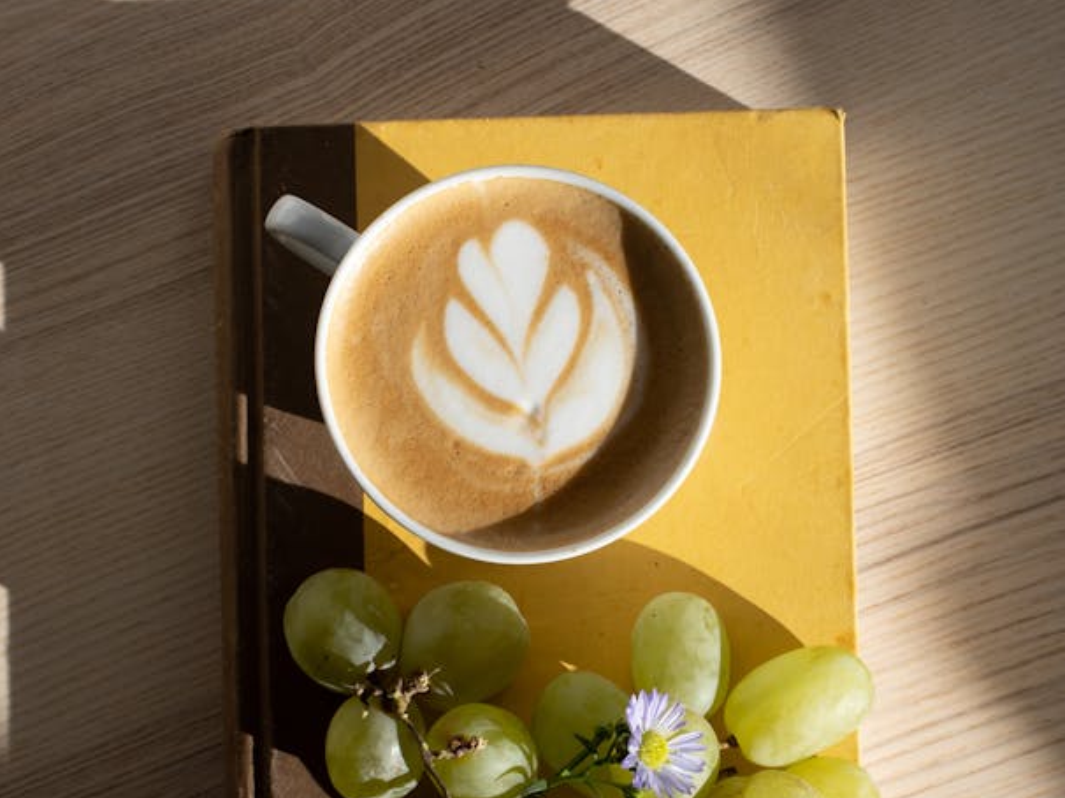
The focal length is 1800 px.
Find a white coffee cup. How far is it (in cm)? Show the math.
Pixel: (668, 450)
Edge pixels: (269, 217), (691, 466)
Span in the image = √((691 − 269)² + (466 − 217)²) = 490 px
Actual span ≈ 10.4 cm
Depth = focal length × actual span / span in the image = 1800 × 10.4 / 490 = 38.2 cm
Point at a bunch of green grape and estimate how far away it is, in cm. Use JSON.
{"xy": [580, 742], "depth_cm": 38.2}
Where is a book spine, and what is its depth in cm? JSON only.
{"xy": [239, 566], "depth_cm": 41.6}
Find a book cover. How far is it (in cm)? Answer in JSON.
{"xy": [573, 609], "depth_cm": 41.1}
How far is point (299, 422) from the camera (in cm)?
41.4
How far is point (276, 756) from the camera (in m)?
0.408
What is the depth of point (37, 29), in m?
0.446
